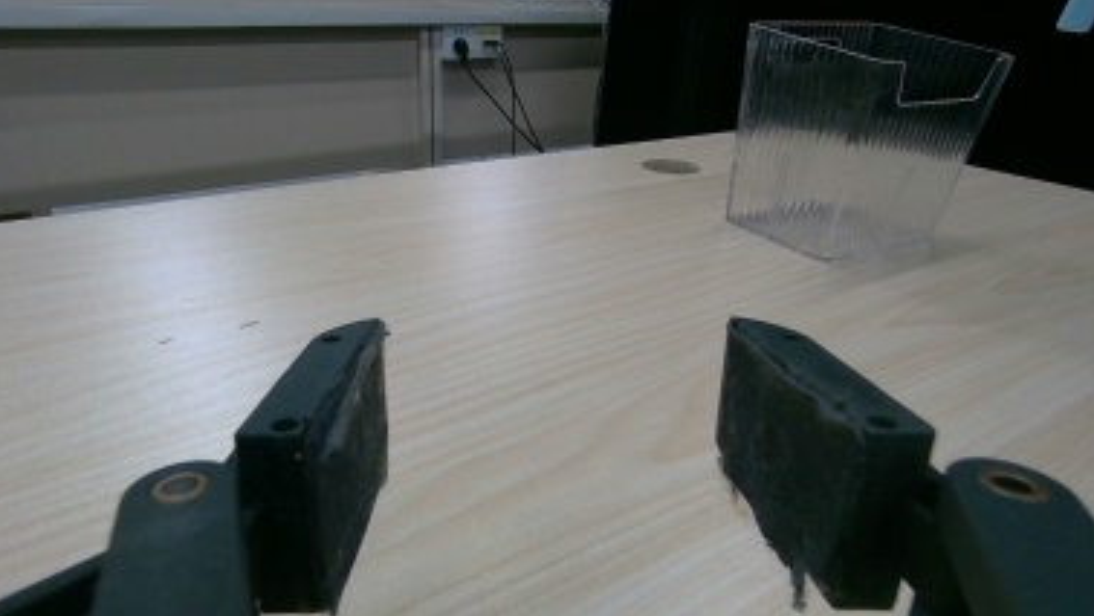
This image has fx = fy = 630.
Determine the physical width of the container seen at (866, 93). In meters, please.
~0.121 meters

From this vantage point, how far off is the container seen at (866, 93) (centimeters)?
~30.2 centimeters

